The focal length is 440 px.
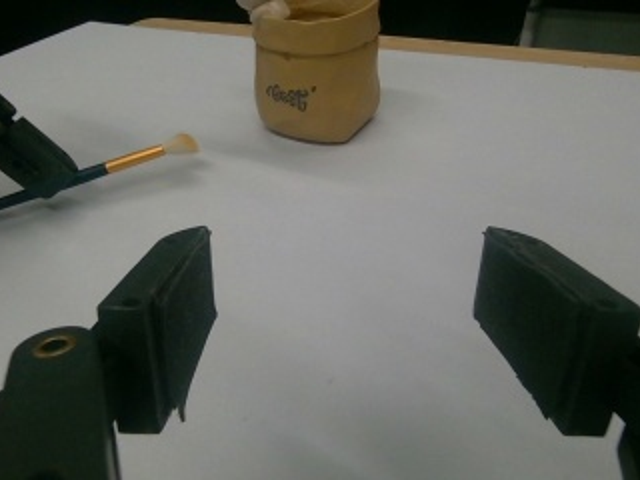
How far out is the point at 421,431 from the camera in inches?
5.63

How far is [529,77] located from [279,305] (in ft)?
0.92

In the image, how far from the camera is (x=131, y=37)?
20.26 inches

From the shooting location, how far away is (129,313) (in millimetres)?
65

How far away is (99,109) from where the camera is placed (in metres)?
0.36

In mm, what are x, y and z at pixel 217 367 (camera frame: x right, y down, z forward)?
(-40, 49, 167)

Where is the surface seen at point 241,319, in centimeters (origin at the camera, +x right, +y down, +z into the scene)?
(-3.4, 3.4, 18.4)

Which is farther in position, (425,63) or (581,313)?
(425,63)

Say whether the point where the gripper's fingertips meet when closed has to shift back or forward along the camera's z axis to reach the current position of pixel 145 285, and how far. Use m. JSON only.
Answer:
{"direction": "back", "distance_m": 0.041}

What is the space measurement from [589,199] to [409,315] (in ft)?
0.40

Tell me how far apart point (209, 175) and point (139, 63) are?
0.822 feet

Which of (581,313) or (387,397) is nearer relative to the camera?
(581,313)

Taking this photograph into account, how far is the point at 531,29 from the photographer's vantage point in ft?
4.66

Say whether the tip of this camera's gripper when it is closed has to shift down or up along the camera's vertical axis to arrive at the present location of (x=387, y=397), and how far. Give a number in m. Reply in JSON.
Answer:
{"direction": "down", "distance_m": 0.049}

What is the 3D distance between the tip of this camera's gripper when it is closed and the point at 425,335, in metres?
0.07

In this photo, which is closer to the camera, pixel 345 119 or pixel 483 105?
pixel 345 119

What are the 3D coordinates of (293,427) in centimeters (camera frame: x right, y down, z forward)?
(-0.9, 6.4, 14.7)

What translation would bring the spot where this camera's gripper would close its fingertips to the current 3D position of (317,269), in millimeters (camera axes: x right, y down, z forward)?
(-7, 7, 90)

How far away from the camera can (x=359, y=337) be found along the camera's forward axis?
173 millimetres

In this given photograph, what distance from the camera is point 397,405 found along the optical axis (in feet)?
0.49

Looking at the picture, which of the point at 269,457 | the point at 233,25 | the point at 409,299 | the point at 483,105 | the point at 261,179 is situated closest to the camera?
the point at 269,457

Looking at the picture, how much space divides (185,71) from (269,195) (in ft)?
0.78

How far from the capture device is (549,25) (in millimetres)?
1404

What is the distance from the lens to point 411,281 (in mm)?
192

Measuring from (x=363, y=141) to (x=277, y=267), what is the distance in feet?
0.40

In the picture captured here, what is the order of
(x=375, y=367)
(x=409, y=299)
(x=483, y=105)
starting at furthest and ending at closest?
(x=483, y=105) > (x=409, y=299) > (x=375, y=367)

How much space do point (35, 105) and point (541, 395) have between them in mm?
448
